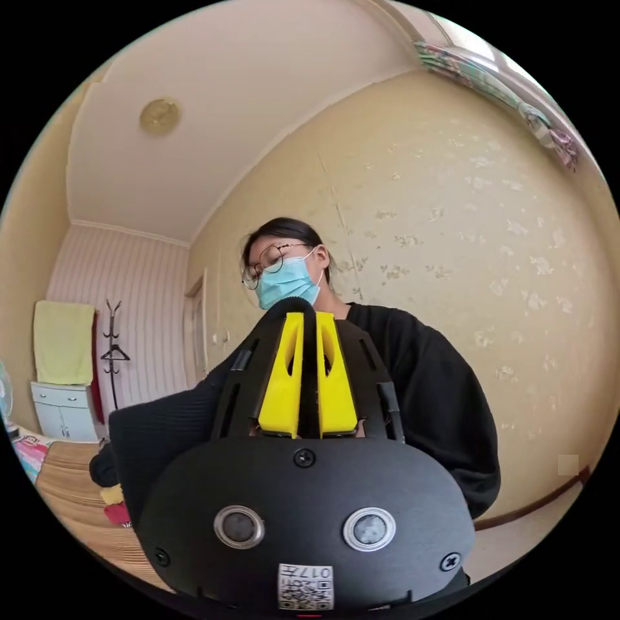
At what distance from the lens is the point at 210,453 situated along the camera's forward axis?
0.044 metres

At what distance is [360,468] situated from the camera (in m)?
0.043

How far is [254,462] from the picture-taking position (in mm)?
44

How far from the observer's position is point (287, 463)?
0.044 m

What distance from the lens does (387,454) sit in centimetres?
4.5

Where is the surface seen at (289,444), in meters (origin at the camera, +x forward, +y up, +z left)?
(0.050, -0.041, 0.007)

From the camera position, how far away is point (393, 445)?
0.156 ft

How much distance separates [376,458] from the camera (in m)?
0.045

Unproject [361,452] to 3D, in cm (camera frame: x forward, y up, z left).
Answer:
(4.7, -4.3, -1.6)

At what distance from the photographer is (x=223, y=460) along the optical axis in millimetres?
43

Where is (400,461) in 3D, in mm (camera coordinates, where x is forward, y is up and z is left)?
(43, -47, -28)

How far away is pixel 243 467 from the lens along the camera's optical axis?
42mm
